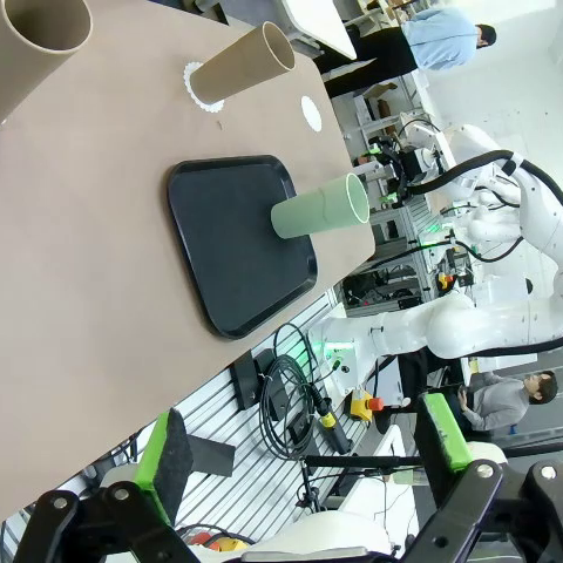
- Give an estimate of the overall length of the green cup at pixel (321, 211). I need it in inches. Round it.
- 7 inches
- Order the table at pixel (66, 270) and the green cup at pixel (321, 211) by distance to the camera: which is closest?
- the table
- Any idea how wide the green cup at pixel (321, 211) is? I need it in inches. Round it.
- 3 inches
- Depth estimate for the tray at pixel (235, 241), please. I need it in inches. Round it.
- 26 inches
